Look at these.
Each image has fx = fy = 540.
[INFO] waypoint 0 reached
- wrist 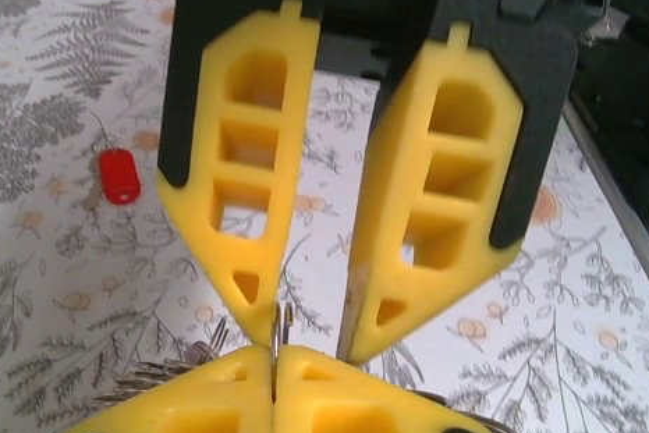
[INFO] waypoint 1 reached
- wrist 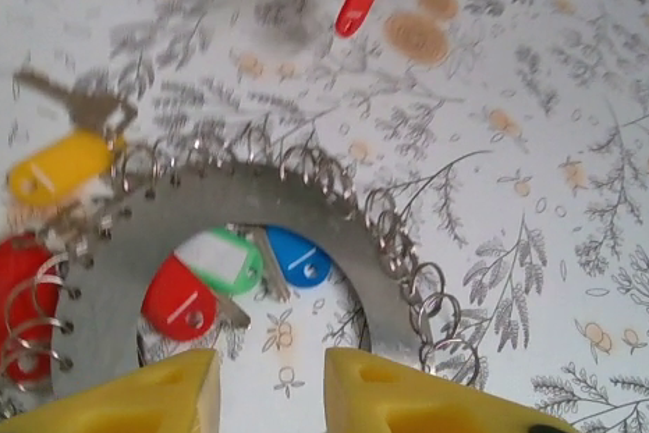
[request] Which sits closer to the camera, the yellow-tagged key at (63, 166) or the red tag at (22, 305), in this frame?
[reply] The red tag.
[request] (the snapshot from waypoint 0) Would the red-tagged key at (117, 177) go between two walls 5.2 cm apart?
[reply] Yes.
